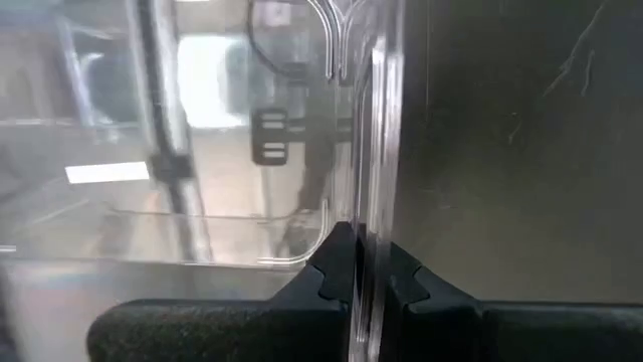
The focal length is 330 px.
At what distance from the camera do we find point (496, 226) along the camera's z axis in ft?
0.511

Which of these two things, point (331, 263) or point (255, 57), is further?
point (255, 57)

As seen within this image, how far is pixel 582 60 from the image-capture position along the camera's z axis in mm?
128

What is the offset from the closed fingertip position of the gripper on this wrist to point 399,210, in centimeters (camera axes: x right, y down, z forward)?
(2.8, -0.6, 5.5)

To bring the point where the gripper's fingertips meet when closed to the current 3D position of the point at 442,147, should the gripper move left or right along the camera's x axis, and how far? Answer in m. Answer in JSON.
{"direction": "right", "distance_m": 0.044}

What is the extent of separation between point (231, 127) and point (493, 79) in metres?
0.125

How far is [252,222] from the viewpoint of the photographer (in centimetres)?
18.3

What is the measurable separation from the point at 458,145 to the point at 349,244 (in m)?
0.089

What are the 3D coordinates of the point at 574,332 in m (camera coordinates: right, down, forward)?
(0.027, 0.016, 0.034)

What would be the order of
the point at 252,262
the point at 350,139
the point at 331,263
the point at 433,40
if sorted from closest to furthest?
the point at 331,263, the point at 433,40, the point at 350,139, the point at 252,262

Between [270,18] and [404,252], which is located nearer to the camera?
[404,252]

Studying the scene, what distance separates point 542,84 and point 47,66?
0.243 meters

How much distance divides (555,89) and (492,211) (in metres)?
0.058

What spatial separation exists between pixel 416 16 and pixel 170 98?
0.126 metres

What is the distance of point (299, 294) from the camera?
2.40 inches

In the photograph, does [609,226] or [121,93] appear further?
[121,93]

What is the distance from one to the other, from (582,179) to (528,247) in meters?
0.039

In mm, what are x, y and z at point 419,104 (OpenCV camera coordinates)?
(43, -36, 147)

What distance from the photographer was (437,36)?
13.7cm

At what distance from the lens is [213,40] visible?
156 mm

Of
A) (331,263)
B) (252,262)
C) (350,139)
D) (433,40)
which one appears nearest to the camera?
(331,263)

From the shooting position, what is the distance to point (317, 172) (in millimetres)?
168

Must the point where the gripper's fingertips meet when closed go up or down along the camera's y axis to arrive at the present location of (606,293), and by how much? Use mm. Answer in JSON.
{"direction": "down", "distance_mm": 33}

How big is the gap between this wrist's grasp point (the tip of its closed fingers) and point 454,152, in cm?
7.2

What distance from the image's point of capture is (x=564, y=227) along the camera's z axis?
0.488 ft

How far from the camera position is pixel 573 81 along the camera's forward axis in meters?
0.130

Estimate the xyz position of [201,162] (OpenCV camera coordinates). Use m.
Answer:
(-0.067, -0.012, 0.177)
